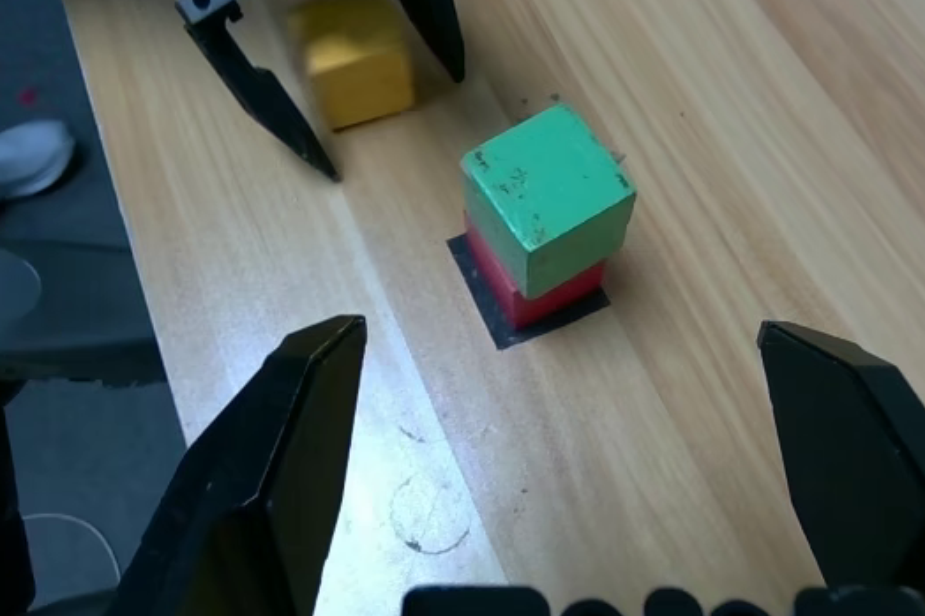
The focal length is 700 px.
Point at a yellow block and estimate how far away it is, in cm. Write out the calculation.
Position in the image: (352, 55)
Edge pixels: (304, 71), (406, 41)
Size in pixels = sqrt((406 - 304)^2 + (71 - 41)^2) = 106 px
Physical size ≈ 4.3 cm
Depth = focal length * physical size / size in pixels = 700 * 4.3 / 106 = 28.4 cm
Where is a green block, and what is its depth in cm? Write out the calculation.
Position in the image: (546, 196)
Edge pixels: (507, 131), (591, 265)
Size in pixels = sqrt((591 - 507)^2 + (265 - 131)^2) = 158 px
Physical size ≈ 5.3 cm
Depth = focal length * physical size / size in pixels = 700 * 5.3 / 158 = 23.5 cm
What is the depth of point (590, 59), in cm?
32.5
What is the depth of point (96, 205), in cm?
118.4
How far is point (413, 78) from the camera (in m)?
0.323
